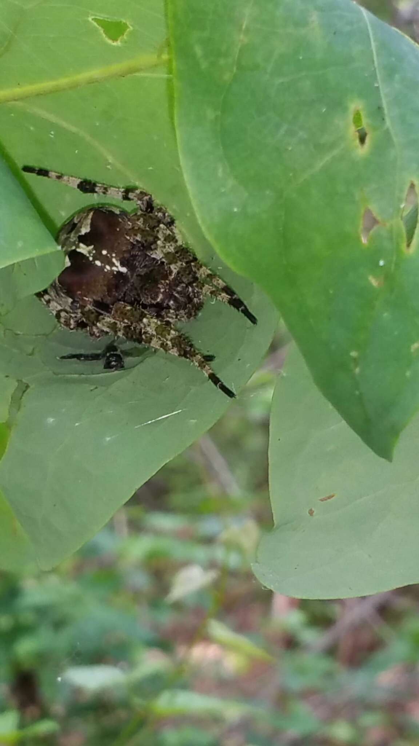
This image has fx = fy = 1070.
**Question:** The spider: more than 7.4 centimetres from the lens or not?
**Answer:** Yep.

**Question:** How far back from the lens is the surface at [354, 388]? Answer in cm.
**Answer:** Approximately 8.2 centimetres.

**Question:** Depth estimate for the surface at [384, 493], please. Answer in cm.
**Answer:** Roughly 10.4 centimetres from the viewpoint.

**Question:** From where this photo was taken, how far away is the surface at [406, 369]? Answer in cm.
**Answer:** Its depth is about 8.1 centimetres.

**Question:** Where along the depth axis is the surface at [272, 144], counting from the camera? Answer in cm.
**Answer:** Approximately 8.2 centimetres.

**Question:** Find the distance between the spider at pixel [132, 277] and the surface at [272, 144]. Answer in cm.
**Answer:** Estimated: 5.8 centimetres.

